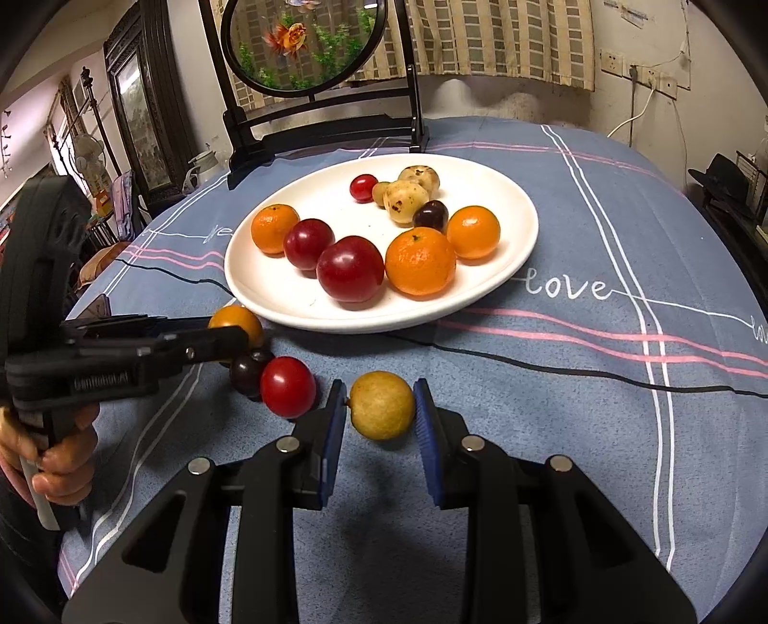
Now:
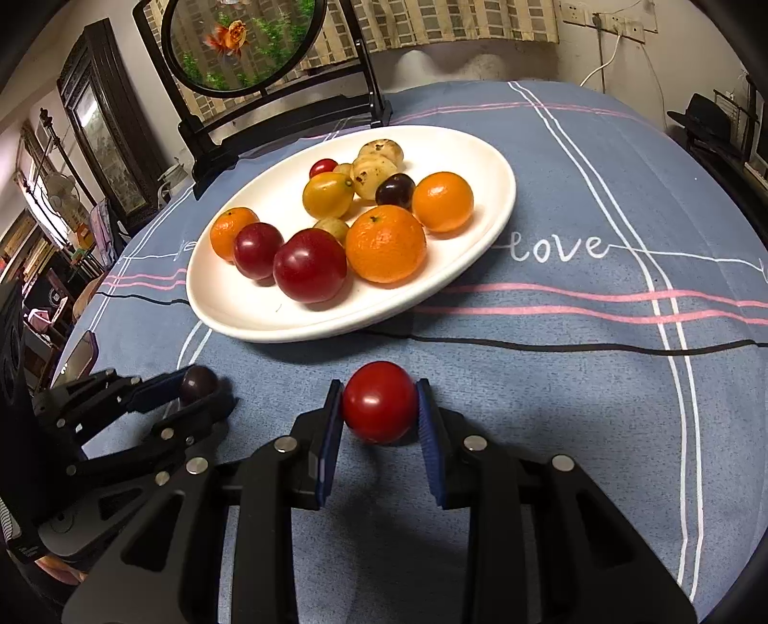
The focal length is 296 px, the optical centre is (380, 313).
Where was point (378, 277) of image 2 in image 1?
[410, 289]
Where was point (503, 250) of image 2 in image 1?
[519, 282]
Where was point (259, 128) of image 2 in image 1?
[299, 132]
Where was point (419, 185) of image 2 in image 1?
[455, 215]
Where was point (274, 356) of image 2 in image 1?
[304, 346]
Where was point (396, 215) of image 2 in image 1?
[435, 238]
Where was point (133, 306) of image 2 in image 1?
[155, 278]
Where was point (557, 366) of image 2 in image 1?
[555, 384]
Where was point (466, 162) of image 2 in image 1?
[497, 198]
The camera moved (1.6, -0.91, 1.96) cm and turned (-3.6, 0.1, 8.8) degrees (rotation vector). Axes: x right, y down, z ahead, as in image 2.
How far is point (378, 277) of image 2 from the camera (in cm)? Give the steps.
Same point in image 1: (410, 289)
Lens distortion: small
Corrected for the turn = (410, 289) rotated by (3.6, -0.1, -8.8) degrees = (404, 266)
Parallax in x = 404 - 378 = 26 px
Pixels from centre = 404 - 380 = 24 px
Depth = (focal length · move right - pixels from centre · move ahead) / parallax = (296 · 1.6 - 24 · 1.96) / 26 = (473.6 - 47.04) / 26 = 426.56 / 26 = 16.4 cm
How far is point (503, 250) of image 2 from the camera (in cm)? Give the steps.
Same point in image 1: (519, 282)
Lens distortion: too large to triangulate
Depth by eye ≈ 16.5 cm
